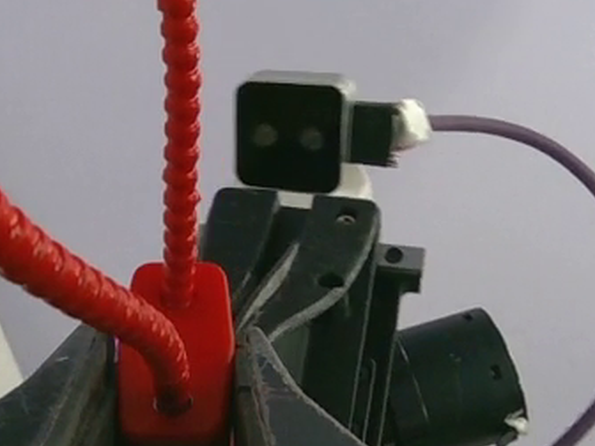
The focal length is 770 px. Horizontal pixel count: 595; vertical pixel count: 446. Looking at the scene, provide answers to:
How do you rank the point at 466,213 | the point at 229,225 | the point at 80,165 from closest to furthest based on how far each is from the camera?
the point at 229,225 < the point at 80,165 < the point at 466,213

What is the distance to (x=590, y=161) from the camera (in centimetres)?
84.3

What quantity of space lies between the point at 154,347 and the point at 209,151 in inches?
27.33

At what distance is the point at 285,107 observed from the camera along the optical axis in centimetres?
28.3

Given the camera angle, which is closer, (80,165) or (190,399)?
(190,399)

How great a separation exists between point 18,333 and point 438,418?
0.585 metres

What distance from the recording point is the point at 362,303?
0.240 meters

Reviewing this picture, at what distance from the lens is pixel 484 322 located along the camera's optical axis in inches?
12.61

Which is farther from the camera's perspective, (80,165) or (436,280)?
(436,280)

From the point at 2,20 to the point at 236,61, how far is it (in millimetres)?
244

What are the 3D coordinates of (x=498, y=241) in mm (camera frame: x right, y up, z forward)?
(210, -21, 848)

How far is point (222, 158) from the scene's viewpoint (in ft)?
2.580

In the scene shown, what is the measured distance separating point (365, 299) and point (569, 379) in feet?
2.319

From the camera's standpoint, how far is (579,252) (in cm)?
85.9

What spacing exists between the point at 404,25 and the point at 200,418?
0.730 metres

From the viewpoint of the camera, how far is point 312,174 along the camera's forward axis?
288 millimetres

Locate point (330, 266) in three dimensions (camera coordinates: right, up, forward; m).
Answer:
(0.009, -0.013, 0.232)

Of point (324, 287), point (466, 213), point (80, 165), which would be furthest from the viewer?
point (466, 213)

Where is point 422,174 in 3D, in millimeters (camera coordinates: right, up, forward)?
(127, 50, 829)

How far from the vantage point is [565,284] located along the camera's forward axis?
862 millimetres

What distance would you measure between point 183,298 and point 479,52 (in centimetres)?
74.4

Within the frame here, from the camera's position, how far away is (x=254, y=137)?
0.287 m

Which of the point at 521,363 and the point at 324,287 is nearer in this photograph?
the point at 324,287
